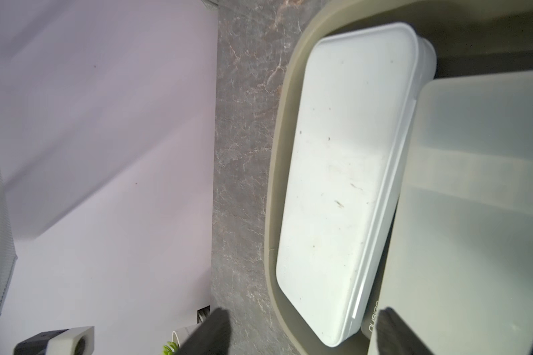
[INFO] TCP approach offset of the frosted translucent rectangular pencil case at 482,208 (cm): 3.0
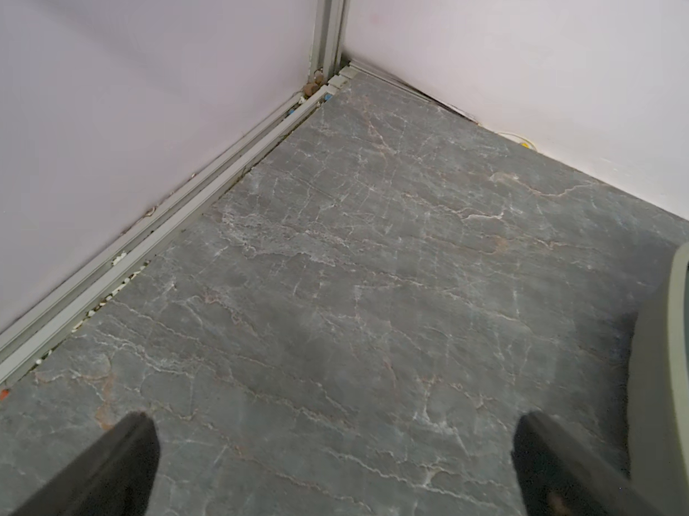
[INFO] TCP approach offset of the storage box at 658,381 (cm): 9.0
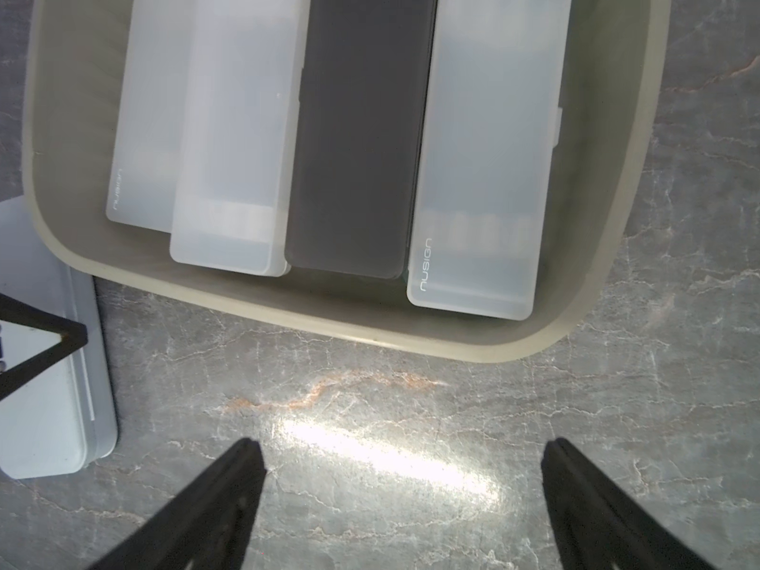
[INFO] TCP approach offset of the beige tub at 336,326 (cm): 7.7
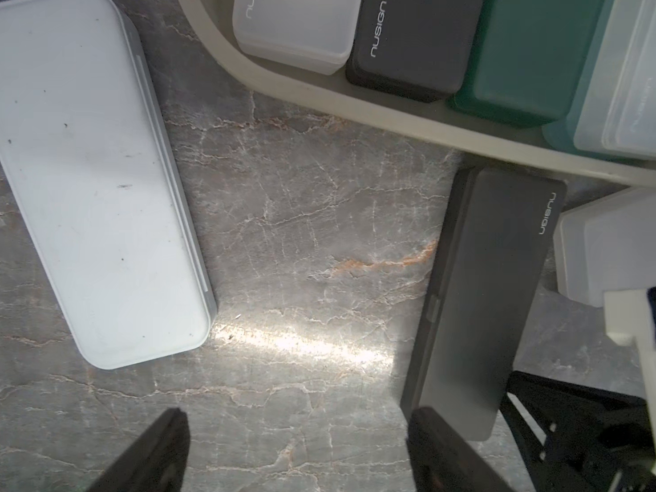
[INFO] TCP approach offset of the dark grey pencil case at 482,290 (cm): 12.0
